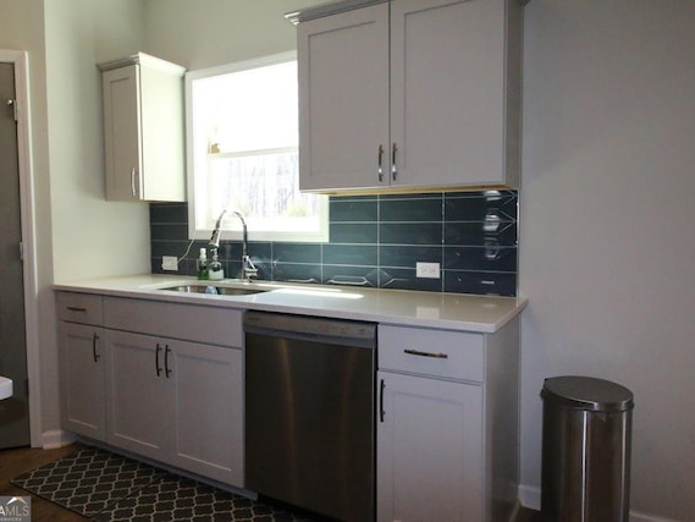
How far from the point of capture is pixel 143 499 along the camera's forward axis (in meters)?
2.38

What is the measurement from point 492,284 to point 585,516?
0.98 m

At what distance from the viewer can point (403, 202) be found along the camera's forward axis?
258 cm

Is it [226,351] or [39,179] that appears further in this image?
[39,179]

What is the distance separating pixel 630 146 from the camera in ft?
6.85

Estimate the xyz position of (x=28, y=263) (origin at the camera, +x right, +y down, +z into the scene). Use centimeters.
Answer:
(-179, 1, 289)

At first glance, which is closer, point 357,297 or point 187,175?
point 357,297

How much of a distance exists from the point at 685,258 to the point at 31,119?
3289 mm

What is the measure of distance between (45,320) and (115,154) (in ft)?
3.48

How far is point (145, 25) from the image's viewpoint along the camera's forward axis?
344 centimetres

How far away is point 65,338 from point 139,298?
2.31 feet

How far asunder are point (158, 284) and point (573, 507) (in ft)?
7.61

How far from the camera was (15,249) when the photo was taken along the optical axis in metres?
2.88

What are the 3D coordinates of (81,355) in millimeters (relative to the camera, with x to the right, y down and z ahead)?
(-1486, 525, 2874)

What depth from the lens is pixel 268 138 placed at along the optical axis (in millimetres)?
3091

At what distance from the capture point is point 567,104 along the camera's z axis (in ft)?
7.19

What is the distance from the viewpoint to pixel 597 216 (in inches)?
85.2

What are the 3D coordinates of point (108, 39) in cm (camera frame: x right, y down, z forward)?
(-149, -138, 321)

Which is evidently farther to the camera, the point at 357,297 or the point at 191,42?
the point at 191,42

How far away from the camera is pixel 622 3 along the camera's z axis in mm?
2079

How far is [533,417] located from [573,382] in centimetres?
35
